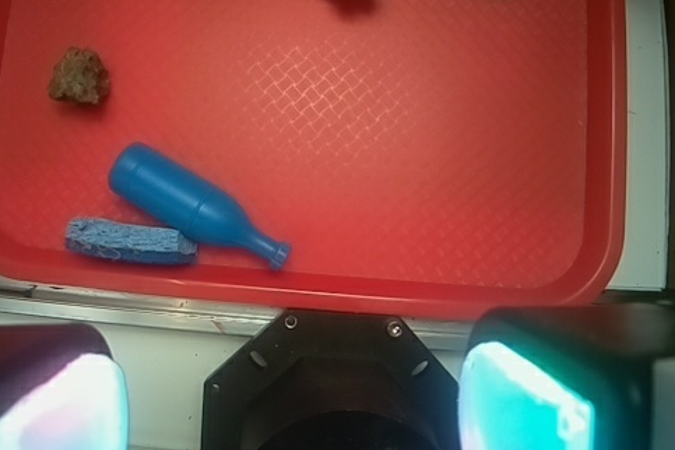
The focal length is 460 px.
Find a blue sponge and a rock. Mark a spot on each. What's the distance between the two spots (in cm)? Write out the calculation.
Blue sponge: pixel (130, 243), depth ≈ 26.9 cm
Rock: pixel (78, 76), depth ≈ 27.7 cm
Offset across the image ≈ 10.6 cm
Depth offset = 27.7 - 26.9 = 0.8 cm
Distance = sqrt(offset across the image^2 + depth offset^2) = sqrt(10.6^2 + 0.8^2) = 10.6 cm
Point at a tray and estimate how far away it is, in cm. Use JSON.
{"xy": [608, 119], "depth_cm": 28.0}
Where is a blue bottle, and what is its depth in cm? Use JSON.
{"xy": [193, 203], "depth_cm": 26.7}
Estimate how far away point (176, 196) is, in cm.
26.7
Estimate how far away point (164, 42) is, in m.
0.299
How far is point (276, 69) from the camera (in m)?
0.296
